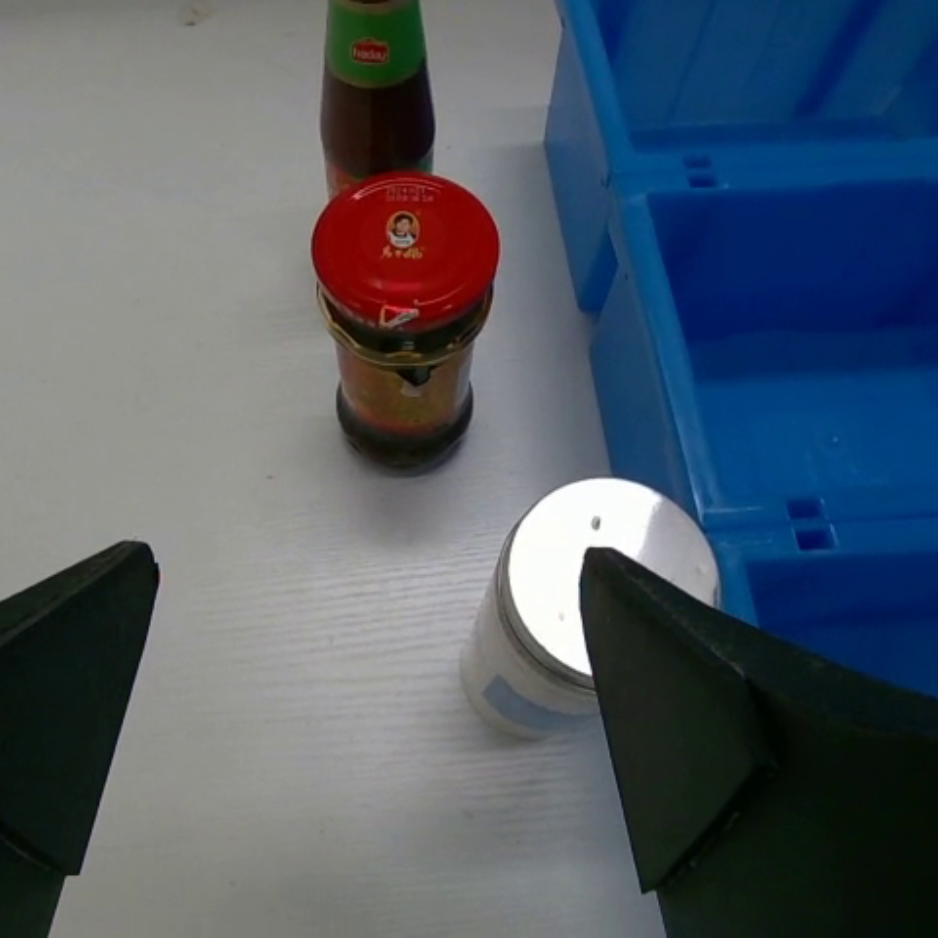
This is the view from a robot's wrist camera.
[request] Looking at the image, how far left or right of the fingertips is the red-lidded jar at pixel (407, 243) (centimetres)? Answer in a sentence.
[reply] The left-right offset of the red-lidded jar at pixel (407, 243) with respect to the end effector is 1.0 cm right.
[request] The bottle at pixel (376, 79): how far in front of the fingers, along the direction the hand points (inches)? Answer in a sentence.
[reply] The forward distance from the fingertips along the tool axis to the bottle at pixel (376, 79) is 9.2 in.
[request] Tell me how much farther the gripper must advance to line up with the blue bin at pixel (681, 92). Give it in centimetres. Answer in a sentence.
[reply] Only counting the approach direction, the blue bin at pixel (681, 92) is forward of the fingertip plane by 37.0 cm.
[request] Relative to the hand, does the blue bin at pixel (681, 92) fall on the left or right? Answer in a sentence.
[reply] To center on the blue bin at pixel (681, 92), the arm must translate right.
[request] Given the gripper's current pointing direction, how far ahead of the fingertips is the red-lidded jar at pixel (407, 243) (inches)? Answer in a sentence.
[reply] The remaining forward travel before the fingers are even with the red-lidded jar at pixel (407, 243) is 5.8 in.
